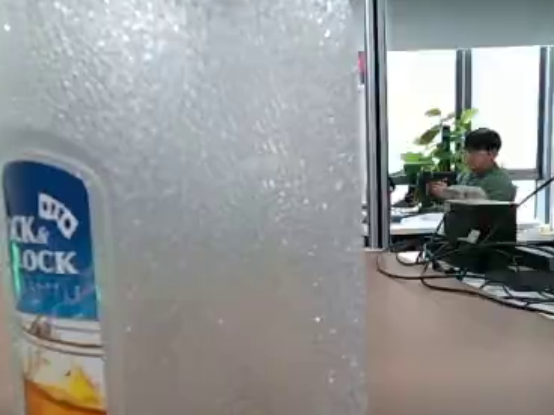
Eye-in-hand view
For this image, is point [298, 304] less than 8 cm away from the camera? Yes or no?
No.
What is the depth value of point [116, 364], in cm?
Around 10.8 cm.
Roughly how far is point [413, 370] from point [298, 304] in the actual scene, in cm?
Around 43.1 cm.
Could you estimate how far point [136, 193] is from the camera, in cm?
Around 10.7 cm.
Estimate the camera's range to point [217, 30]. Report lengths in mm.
Around 111 mm.
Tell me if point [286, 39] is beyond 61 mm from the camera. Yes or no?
Yes.
